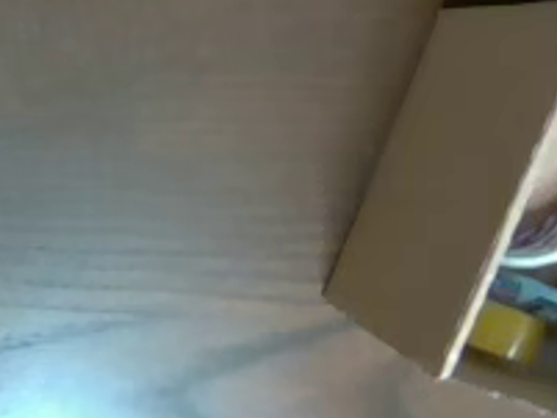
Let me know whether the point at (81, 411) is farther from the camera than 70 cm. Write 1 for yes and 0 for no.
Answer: 0
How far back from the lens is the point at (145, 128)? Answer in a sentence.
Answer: It's 37.3 cm away.
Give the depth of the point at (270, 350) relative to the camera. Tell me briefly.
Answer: About 41.0 cm from the camera.
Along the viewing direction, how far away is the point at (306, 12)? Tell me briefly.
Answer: Estimated at 38.7 cm.
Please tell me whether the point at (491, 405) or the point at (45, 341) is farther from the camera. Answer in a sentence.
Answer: The point at (491, 405) is the farther one.
